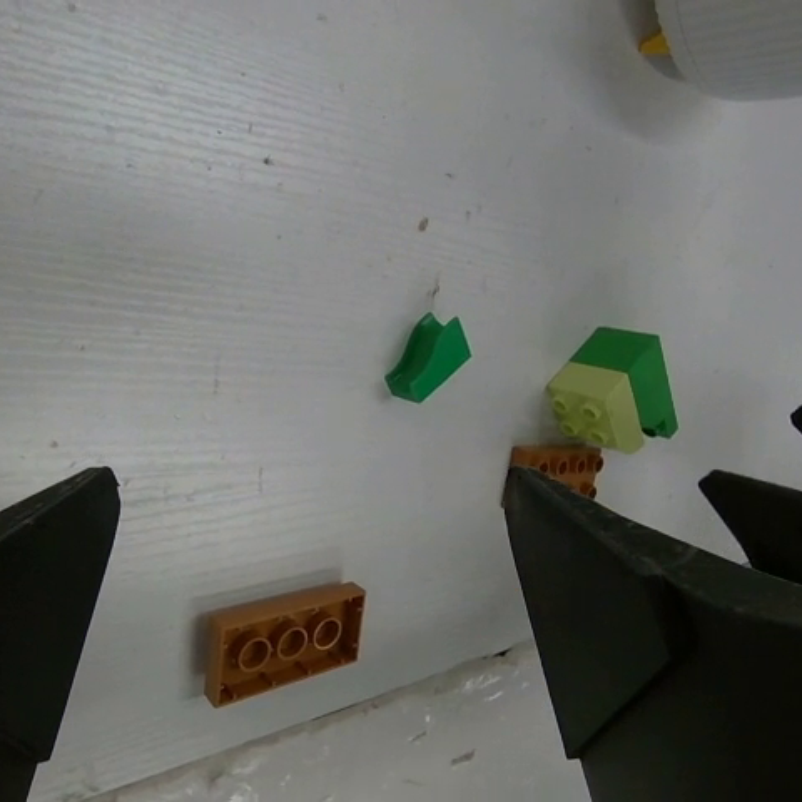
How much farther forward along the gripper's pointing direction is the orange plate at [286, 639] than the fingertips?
7 mm
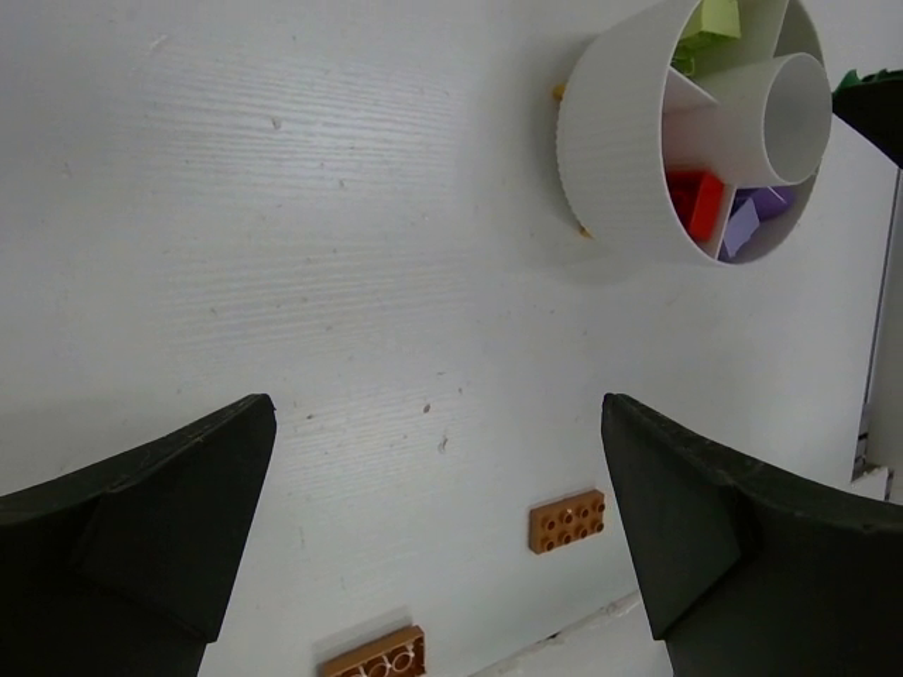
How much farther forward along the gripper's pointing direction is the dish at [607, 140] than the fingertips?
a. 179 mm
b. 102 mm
a. 179 mm
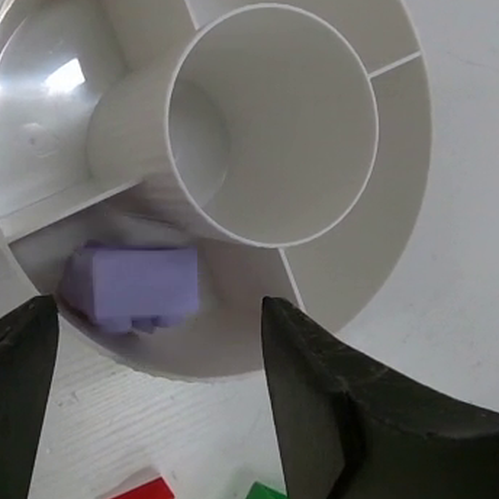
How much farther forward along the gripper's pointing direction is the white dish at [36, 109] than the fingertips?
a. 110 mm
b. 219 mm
a. 110 mm
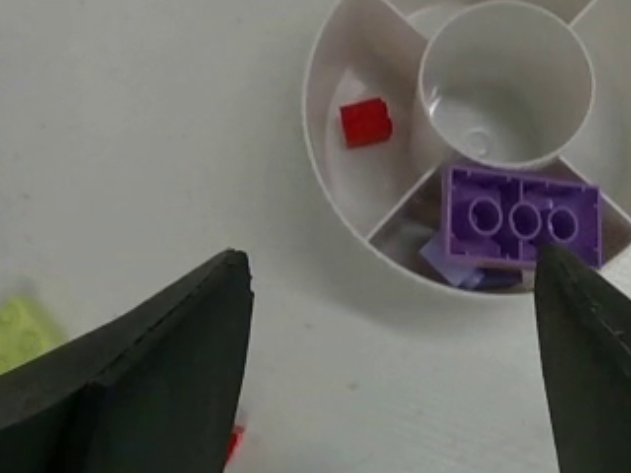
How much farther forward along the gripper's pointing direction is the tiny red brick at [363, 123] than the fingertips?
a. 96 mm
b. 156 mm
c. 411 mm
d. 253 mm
b. 156 mm
